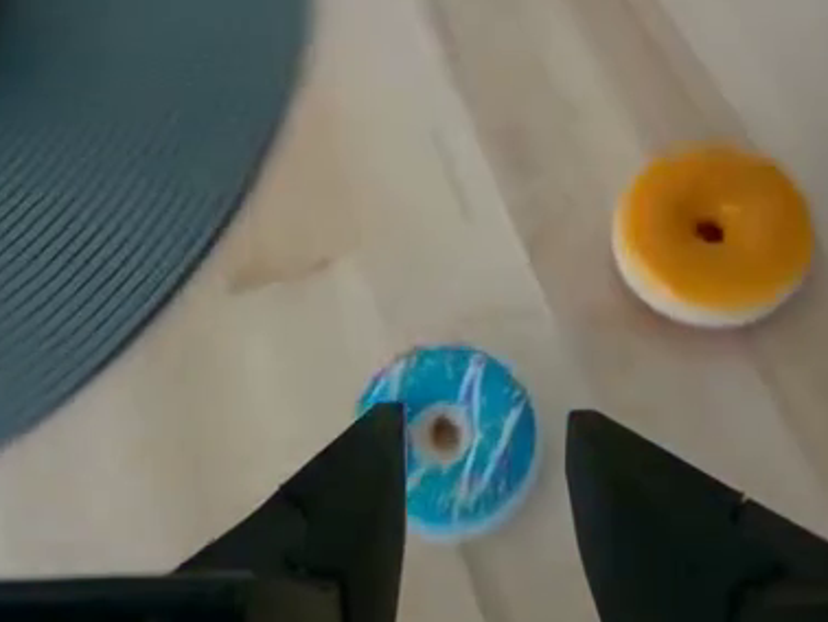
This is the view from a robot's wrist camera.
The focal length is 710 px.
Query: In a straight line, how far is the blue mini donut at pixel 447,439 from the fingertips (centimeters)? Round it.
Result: My estimate: 9 centimeters.
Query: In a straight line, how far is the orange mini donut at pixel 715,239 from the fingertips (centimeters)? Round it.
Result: My estimate: 13 centimeters.
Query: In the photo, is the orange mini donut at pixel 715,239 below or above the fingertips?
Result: The orange mini donut at pixel 715,239 appears above the fingertips in the photo.
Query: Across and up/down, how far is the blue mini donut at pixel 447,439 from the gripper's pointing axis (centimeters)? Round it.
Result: Shift 1 centimeter left and 4 centimeters down.
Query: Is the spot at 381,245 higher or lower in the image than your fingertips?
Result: The spot at 381,245 is higher in the image.
